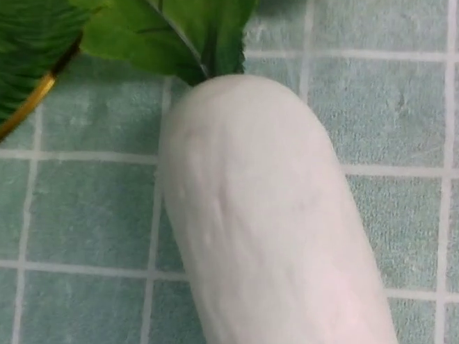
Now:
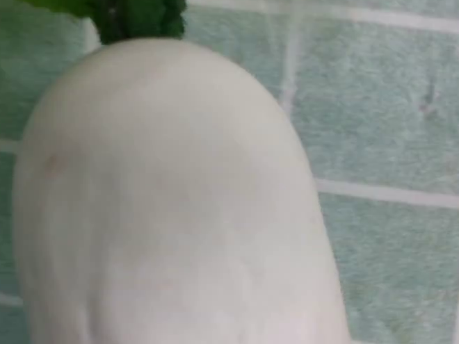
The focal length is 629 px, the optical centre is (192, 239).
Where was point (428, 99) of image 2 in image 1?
[400, 103]
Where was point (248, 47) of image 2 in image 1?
[270, 76]
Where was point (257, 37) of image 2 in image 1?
[276, 69]
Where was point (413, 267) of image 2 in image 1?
[403, 224]
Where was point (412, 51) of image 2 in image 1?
[384, 72]
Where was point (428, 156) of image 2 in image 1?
[403, 142]
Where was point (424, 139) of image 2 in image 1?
[399, 130]
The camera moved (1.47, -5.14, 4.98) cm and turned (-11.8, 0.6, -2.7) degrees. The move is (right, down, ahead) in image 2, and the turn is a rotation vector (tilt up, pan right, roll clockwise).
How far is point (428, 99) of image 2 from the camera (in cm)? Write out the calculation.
Same point in image 1: (400, 103)
Lens distortion: small
Without the rotation = (400, 103) rotated by (11.8, -0.6, 2.7) degrees = (416, -29)
Disparity in y = -29 - 99 = -128 px
Pixels from centre = -29 - 239 = -268 px
Depth = (focal length * move down - pixels from centre * move ahead) / disparity = (629 * (-5.14) - (-268) * 4.98) / (-128) = (-3233.06 - (-1334.64)) / (-128) = -1898.42 / (-128) = 14.8 cm
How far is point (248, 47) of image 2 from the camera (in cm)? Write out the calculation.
Same point in image 1: (270, 76)
Lens distortion: small
Without the rotation = (270, 76) rotated by (11.8, -0.6, 2.7) degrees = (281, -68)
Disparity in y = -68 - 47 = -115 px
Pixels from centre = -68 - 239 = -307 px
Depth = (focal length * move down - pixels from centre * move ahead) / disparity = (629 * (-5.14) - (-307) * 4.98) / (-115) = (-3233.06 - (-1528.86)) / (-115) = -1704.2 / (-115) = 14.8 cm
